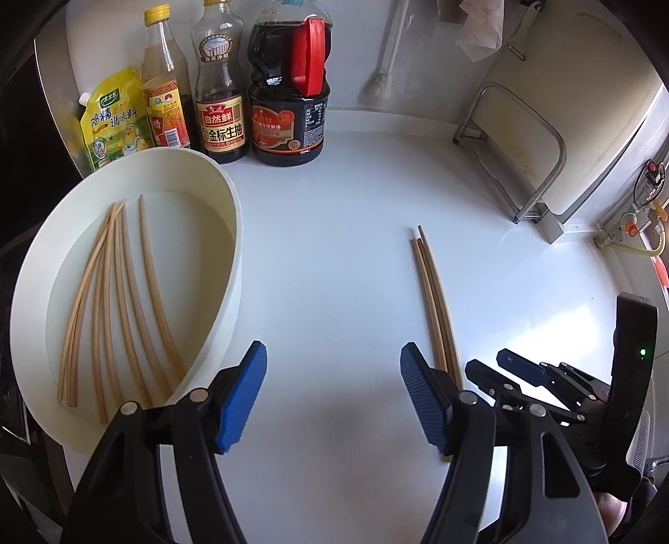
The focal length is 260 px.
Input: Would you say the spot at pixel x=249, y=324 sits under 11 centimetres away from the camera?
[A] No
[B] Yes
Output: A
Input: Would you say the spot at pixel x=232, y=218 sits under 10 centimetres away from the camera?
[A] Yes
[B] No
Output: B
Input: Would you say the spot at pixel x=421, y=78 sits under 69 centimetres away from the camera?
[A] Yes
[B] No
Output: A
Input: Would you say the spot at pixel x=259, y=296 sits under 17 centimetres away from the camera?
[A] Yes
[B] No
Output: B
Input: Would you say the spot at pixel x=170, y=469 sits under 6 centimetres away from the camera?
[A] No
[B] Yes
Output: A
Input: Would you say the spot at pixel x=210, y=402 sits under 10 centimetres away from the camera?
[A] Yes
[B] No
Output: A
